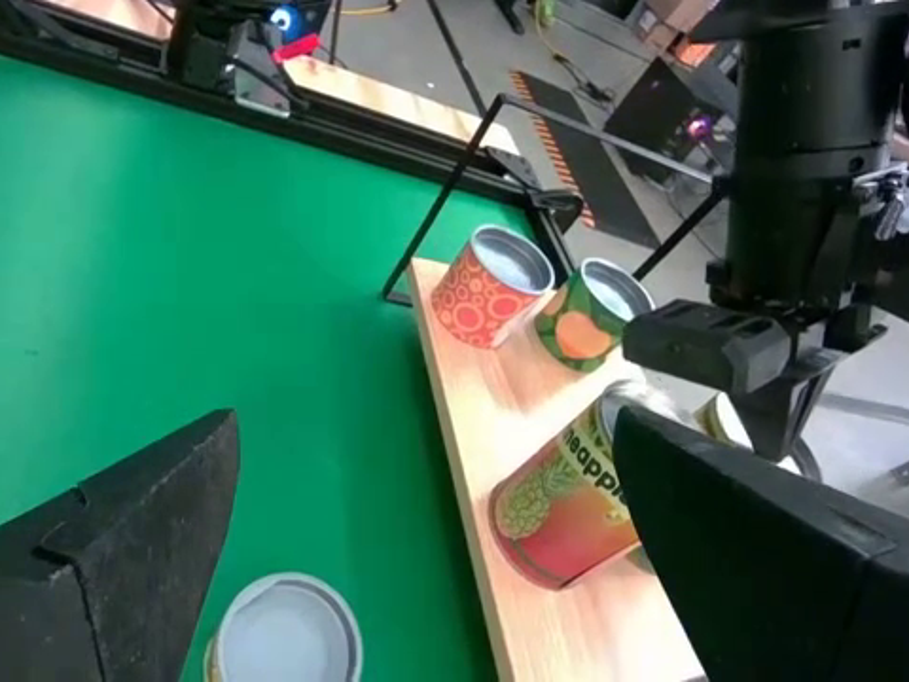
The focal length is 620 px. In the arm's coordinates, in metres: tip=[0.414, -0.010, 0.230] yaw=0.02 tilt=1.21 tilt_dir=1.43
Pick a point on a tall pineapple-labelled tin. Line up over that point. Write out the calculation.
Tall pineapple-labelled tin: at (563, 506)
Going straight down, the gripper lands: below the image
Offset right in the image ~ 0.137 m
Offset up in the image ~ 0.095 m
Image right, in the arm's axes = (cos(yaw), sin(yaw)) = (cos(0.02), sin(0.02)) = (1.000, 0.020)
Image up, in the arm's axes = (-sin(yaw), cos(yaw)) = (-0.020, 1.000)
Move = offset right * image right + offset up * image up = 0.137 * (1.000, 0.020) + 0.095 * (-0.020, 1.000) = (0.135, 0.098) m
Target = tip + move = (0.414, -0.010) + (0.135, 0.098) = (0.549, 0.088) m
Length of the move = sqrt(0.135**2 + 0.098**2) = 0.167 m
Already lined up (within 0.02 m)? 0.167 >= 0.02, so no
